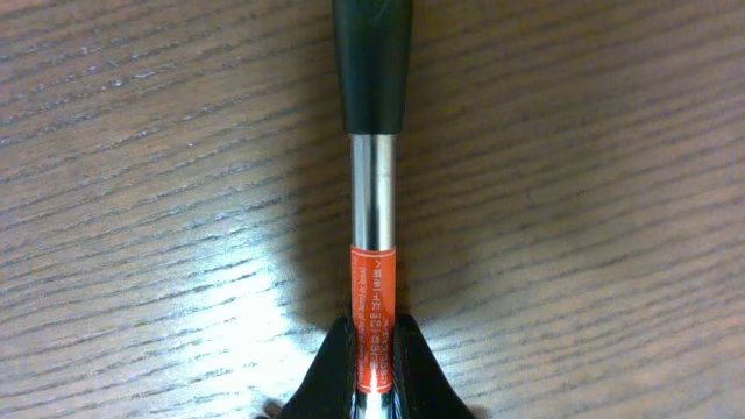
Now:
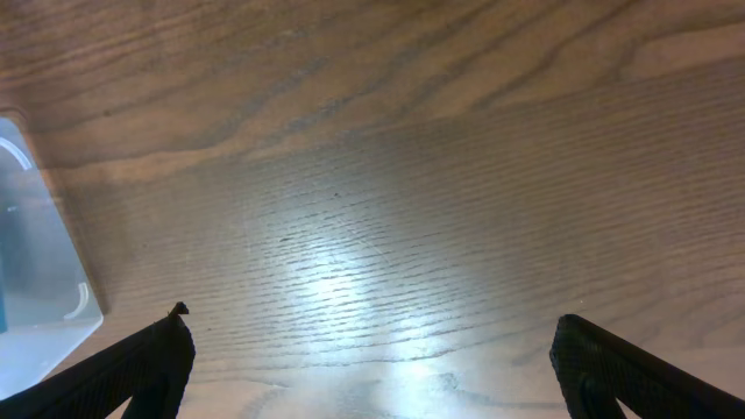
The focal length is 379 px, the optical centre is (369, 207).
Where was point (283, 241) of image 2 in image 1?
out of view
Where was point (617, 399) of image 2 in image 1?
on the gripper
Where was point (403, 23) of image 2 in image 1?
out of view
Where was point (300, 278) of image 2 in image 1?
out of view
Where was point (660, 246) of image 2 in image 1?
[717, 305]
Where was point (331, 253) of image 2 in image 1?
out of view
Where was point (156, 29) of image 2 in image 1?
out of view
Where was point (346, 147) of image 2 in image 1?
out of view
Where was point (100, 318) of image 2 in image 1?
out of view
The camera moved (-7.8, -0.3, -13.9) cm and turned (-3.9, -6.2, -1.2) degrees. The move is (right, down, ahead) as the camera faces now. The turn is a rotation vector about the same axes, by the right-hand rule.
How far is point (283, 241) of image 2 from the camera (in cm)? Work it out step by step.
Same point in image 1: out of view, so can't triangulate
Depth ~ 25.6 cm
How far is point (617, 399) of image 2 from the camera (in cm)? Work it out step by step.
Same point in image 1: it moves with the camera, so can't triangulate
Depth ~ 7.2 cm
